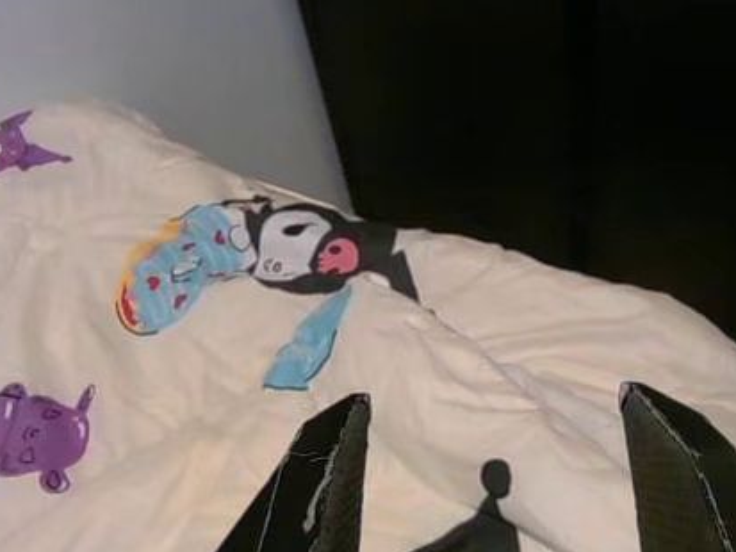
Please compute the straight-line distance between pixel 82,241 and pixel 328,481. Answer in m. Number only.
0.667
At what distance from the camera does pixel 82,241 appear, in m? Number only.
0.702
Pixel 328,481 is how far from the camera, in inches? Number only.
3.5
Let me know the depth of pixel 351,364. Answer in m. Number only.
0.429
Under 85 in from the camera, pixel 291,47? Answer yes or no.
Yes
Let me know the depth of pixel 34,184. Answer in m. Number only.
0.771
